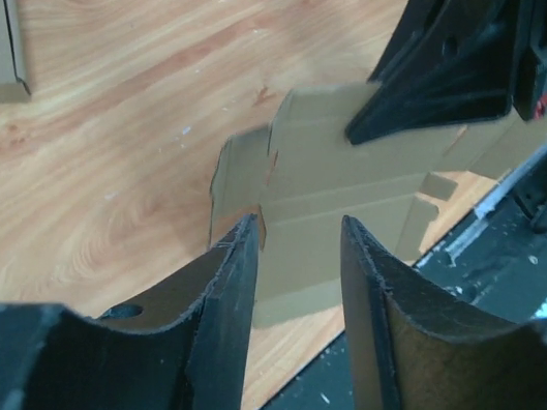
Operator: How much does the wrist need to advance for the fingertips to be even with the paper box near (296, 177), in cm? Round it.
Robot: Approximately 7 cm.
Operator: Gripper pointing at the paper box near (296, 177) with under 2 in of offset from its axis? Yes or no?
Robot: no
